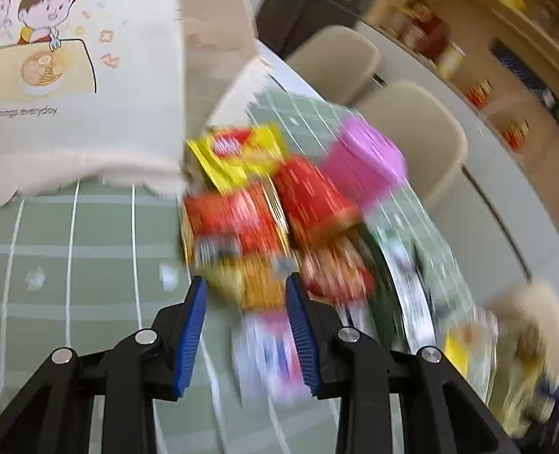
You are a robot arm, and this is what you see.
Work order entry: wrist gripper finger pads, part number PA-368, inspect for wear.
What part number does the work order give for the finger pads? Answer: PA-368
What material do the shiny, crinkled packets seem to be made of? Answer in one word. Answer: Plastic
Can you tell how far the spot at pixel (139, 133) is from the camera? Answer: about 8.0 inches
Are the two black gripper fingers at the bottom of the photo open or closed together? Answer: Open, with a gap between
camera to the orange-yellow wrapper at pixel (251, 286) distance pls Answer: about 7.4 inches
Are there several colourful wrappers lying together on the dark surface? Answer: Yes, a group of colourful wrappers is lying there.
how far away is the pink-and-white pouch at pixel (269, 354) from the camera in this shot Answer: about 7.5 inches
